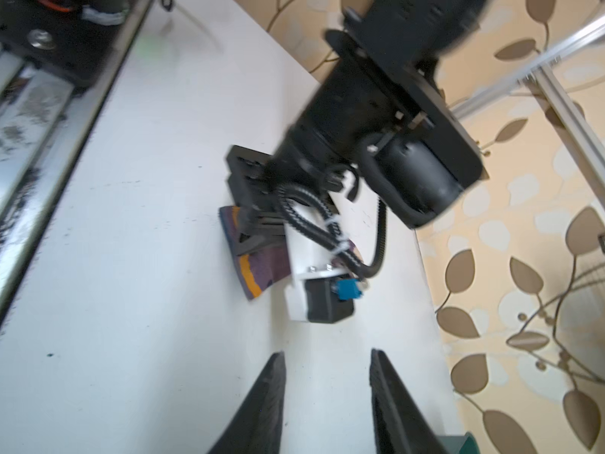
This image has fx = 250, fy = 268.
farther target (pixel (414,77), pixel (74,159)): pixel (74,159)
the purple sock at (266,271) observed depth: 30.5 cm
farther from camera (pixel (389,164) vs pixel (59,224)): pixel (59,224)
